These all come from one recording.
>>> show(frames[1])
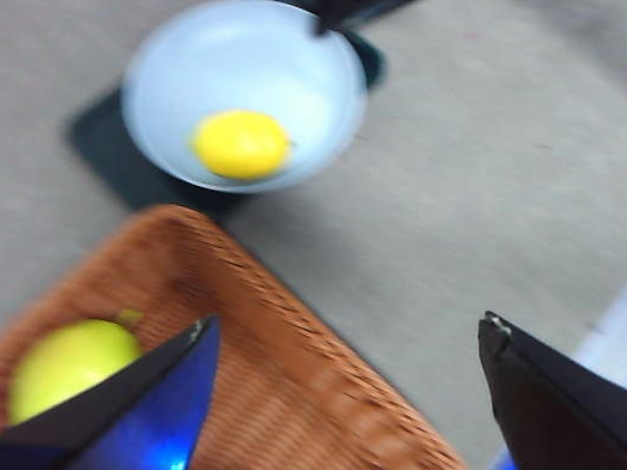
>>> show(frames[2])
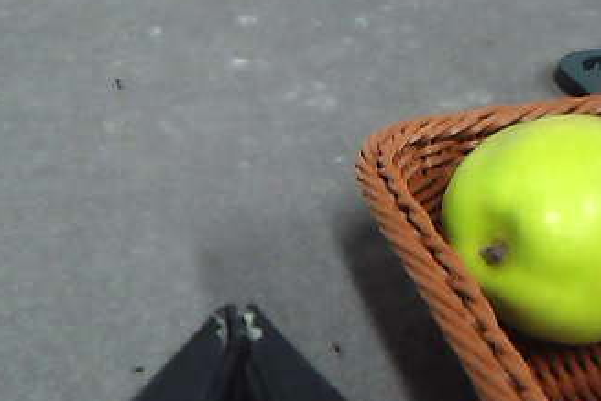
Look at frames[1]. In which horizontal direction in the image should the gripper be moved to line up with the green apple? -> left
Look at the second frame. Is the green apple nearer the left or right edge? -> right
